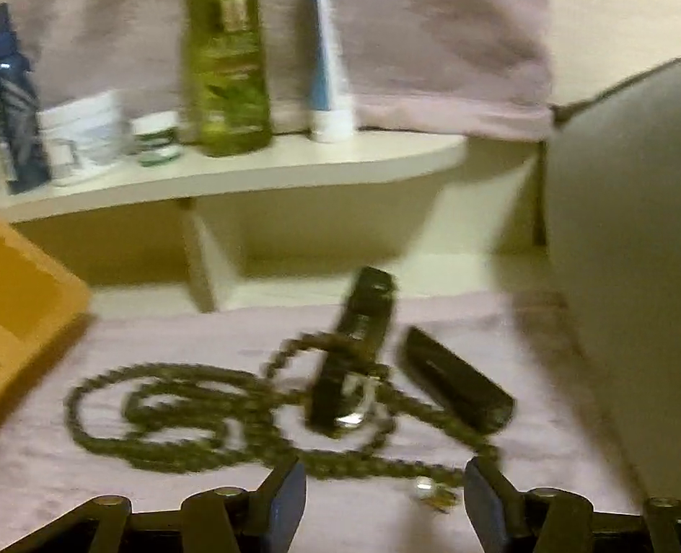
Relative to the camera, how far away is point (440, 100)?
0.349 metres

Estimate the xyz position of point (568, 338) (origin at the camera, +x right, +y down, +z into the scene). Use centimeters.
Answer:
(13.0, 3.4, 28.9)

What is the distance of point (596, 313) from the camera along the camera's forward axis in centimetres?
24.3

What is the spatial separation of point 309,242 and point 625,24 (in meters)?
0.305

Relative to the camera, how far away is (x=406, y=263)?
1.344ft

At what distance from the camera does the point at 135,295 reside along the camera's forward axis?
40.8cm

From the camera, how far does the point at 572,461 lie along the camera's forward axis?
209 millimetres

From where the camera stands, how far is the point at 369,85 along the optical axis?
1.162 feet

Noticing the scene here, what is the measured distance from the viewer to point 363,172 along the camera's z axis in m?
0.303

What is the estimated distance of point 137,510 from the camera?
0.212 m

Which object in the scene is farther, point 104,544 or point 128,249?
point 128,249

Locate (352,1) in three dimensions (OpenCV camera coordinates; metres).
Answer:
(0.005, -0.186, 0.329)

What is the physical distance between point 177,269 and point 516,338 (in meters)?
0.282

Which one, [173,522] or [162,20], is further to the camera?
[162,20]

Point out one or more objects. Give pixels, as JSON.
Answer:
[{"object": "bead necklace", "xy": [185, 418]}]

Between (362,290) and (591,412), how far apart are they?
4.95 inches

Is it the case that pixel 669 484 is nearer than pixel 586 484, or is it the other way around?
pixel 669 484

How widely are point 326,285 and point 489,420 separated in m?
0.187
